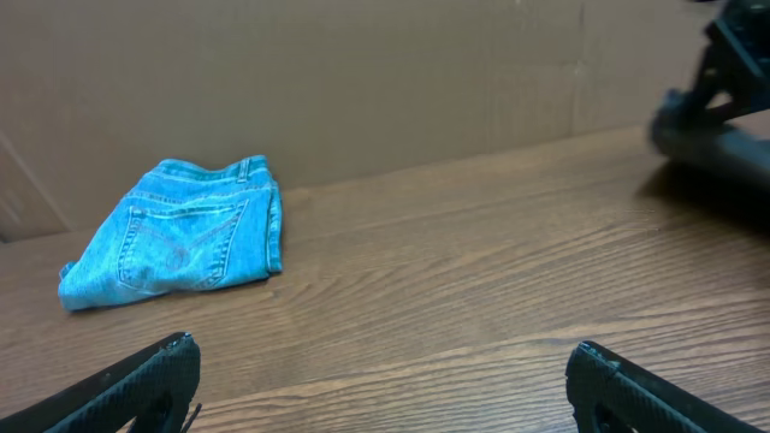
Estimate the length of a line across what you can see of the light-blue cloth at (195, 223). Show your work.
Actual size ≈ 21.8 cm
Opposite edges: (91, 240), (280, 210)
Size in the image = √((280 − 91)² + (240 − 210)²) = 191 px
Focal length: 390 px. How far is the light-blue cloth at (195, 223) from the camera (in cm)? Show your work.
Distance from the camera = focal length × actual size / size in the image = 390 × 21.8 / 191 = 44.5 cm
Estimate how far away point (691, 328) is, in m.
0.290
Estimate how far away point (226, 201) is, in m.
0.486
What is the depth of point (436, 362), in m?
0.297
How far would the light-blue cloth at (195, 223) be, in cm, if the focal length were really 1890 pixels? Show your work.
Distance from the camera = focal length × actual size / size in the image = 1890 × 21.8 / 191 = 215.7 cm
